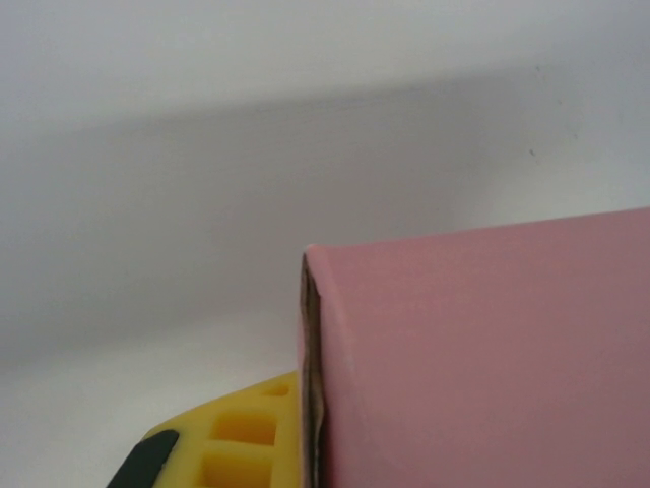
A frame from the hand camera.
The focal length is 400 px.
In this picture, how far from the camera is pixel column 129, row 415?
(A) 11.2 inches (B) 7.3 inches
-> (B) 7.3 inches
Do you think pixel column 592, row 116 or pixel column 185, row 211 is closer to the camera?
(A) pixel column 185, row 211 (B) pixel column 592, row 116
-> (A) pixel column 185, row 211
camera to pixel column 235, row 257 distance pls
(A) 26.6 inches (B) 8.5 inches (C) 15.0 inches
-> (B) 8.5 inches
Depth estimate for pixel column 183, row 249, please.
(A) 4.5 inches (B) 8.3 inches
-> (B) 8.3 inches
